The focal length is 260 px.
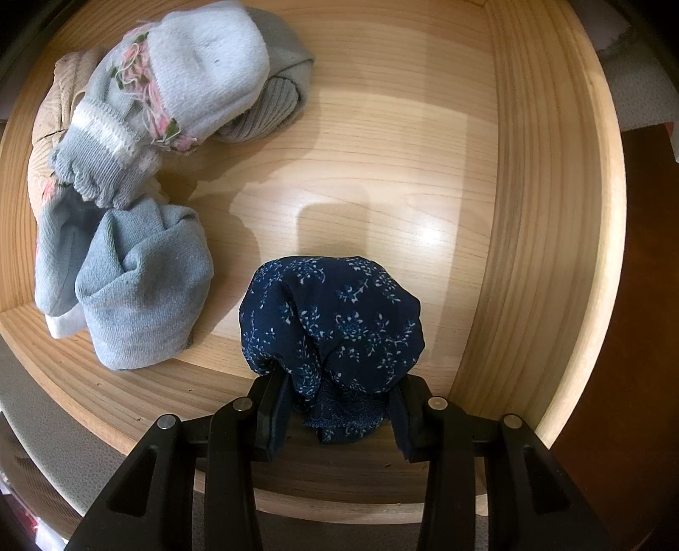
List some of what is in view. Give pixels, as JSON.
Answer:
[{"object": "wooden drawer", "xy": [542, 212]}]

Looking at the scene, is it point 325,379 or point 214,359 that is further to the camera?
point 214,359

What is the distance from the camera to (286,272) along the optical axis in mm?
94

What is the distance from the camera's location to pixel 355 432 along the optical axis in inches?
4.05

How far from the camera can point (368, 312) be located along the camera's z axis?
89 millimetres

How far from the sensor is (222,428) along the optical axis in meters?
0.06

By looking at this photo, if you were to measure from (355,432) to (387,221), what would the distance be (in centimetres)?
11.2

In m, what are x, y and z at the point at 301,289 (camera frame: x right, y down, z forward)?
(-0.014, -0.001, 0.091)

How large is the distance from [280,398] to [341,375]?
2.3 cm

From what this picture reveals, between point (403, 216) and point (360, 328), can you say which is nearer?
point (360, 328)

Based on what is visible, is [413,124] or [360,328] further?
[413,124]

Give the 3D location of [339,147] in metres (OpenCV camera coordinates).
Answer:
(-0.002, -0.083, 0.133)

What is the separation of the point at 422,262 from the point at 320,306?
0.278 ft

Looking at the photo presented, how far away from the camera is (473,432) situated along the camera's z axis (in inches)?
2.63

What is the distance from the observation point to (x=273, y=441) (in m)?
0.07

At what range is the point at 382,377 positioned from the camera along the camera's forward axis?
0.293ft

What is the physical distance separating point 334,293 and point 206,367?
142mm

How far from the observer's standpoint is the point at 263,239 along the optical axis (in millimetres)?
148
